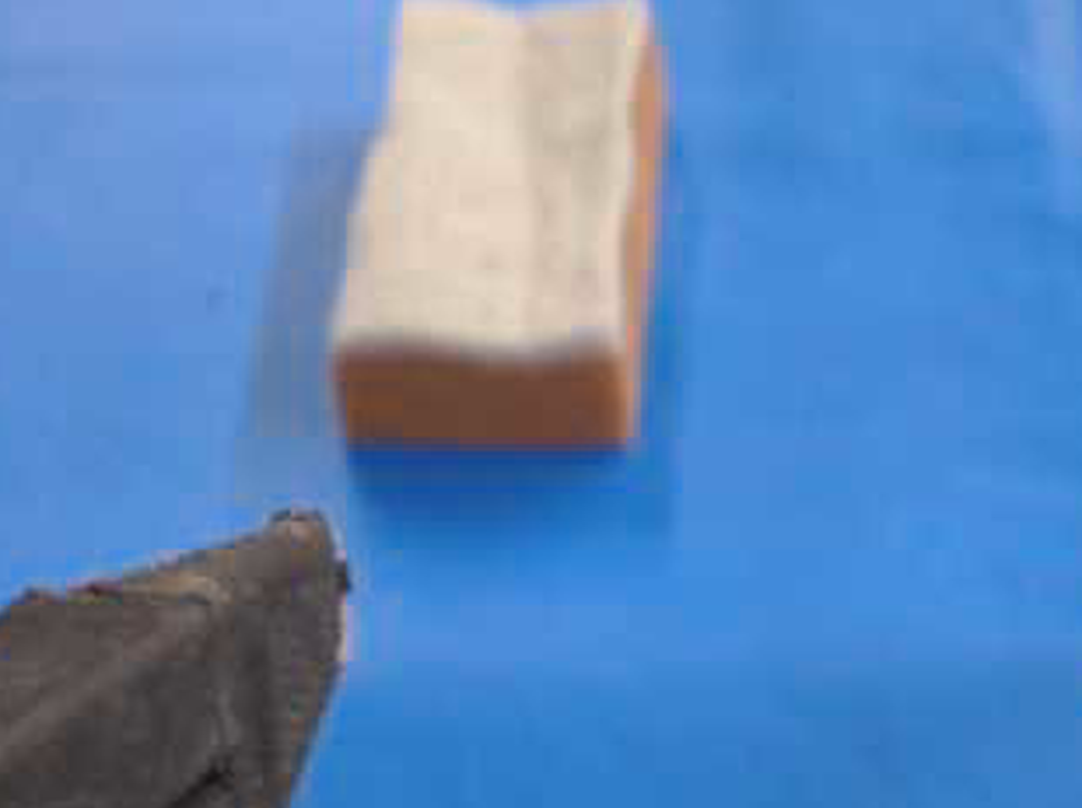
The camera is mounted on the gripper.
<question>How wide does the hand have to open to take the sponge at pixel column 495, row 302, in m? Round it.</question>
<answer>0.06 metres</answer>
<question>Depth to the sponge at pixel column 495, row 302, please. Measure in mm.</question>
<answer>421 millimetres</answer>
